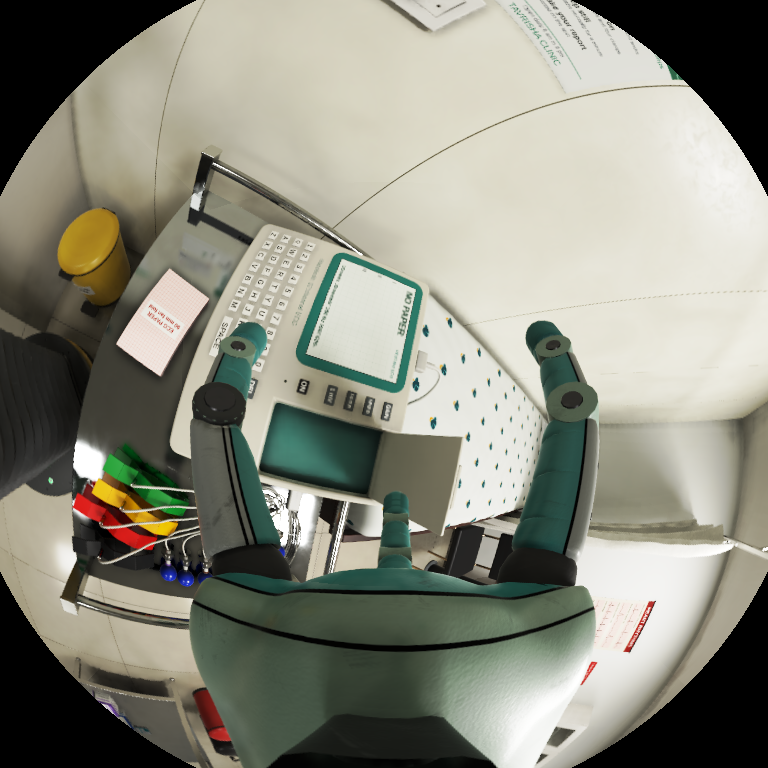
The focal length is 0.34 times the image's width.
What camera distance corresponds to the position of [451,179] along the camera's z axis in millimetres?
362

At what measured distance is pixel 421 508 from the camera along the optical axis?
252 mm

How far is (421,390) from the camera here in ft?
2.157

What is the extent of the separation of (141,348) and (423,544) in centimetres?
224.1

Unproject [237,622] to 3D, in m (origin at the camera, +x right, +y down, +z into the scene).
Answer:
(-0.023, 0.037, 0.023)

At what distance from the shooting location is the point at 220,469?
52mm

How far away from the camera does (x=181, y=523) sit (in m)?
0.275

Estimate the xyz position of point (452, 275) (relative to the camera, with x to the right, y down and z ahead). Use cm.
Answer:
(18.5, -29.2, 63.6)

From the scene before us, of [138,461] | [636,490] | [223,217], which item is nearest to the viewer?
[138,461]

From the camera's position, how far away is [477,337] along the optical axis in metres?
0.920

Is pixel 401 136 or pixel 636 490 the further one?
pixel 636 490

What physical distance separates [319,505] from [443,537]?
2112 millimetres

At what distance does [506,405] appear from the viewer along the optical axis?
3.536 feet

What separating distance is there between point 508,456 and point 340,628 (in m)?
1.275

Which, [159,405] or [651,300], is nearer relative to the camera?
[159,405]

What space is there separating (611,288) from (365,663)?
78.6 cm

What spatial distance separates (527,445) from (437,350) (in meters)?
1.048

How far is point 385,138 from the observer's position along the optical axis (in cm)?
30.2

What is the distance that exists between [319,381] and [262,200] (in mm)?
504

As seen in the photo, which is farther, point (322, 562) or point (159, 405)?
point (322, 562)

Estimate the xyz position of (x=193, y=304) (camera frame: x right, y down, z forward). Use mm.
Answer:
(-288, -120, 302)

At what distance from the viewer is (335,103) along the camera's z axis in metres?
0.236

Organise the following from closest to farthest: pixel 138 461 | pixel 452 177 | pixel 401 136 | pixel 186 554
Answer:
pixel 138 461 < pixel 186 554 < pixel 401 136 < pixel 452 177
